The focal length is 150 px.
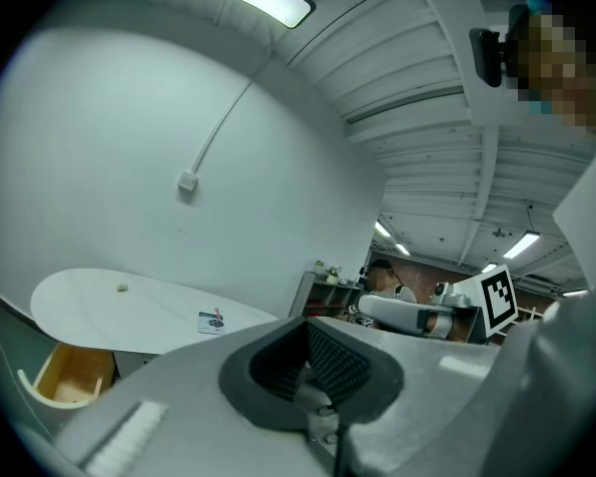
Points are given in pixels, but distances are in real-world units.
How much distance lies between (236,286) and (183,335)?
20.79 inches

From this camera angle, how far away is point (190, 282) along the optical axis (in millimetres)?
780

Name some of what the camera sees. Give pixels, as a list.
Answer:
- table (132, 310)

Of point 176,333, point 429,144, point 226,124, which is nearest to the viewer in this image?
point 176,333

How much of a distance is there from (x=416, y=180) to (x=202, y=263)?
8.199ft

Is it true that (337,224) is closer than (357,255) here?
Yes

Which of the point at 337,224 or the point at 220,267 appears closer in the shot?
the point at 220,267

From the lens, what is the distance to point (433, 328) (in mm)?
108

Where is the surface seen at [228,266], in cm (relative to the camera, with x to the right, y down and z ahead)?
(-43.9, 17.3, 90.6)

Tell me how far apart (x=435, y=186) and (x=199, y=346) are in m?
2.524

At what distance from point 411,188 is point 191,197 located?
2.586 m

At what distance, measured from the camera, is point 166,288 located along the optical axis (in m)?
0.646

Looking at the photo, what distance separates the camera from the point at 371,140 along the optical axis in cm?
140.5

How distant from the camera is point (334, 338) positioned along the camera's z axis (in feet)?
0.247

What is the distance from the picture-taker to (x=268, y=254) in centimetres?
105.5

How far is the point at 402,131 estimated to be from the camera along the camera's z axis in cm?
110.3

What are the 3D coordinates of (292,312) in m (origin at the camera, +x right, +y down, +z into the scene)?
(-0.046, 0.634, 1.220)

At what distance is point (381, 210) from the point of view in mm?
3016
